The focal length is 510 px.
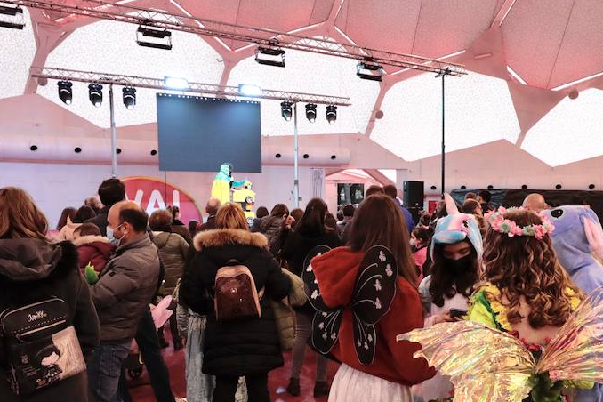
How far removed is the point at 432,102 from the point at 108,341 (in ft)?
57.8

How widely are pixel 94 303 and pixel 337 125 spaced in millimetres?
16626

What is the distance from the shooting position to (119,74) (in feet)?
50.9

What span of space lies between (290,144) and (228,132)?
2.44 m

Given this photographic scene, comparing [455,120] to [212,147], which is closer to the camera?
[212,147]

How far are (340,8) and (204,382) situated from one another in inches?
570

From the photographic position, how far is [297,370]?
4.75 meters

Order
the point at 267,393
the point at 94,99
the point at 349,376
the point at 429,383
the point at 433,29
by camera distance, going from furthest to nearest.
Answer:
the point at 433,29, the point at 94,99, the point at 267,393, the point at 429,383, the point at 349,376

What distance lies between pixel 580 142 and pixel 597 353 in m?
19.4

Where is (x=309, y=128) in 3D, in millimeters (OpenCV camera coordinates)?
(351, -2457, 19161)

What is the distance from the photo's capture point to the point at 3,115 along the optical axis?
14763 mm

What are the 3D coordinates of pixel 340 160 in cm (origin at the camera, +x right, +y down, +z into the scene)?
(142, -129, 1837)

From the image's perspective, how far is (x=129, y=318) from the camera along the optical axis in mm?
3153

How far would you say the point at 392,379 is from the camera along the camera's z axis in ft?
6.31

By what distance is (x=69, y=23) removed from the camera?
15.3 meters

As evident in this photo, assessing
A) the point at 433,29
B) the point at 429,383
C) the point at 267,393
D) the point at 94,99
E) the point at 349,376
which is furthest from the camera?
the point at 433,29

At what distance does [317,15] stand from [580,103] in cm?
978

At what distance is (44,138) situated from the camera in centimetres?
1421

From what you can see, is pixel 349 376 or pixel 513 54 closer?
pixel 349 376

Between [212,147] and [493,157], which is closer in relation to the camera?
[212,147]

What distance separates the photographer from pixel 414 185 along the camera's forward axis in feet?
47.7

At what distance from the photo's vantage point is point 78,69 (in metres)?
15.0

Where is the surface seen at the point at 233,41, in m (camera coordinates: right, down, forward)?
(-2.03, -4.80, 17.26)
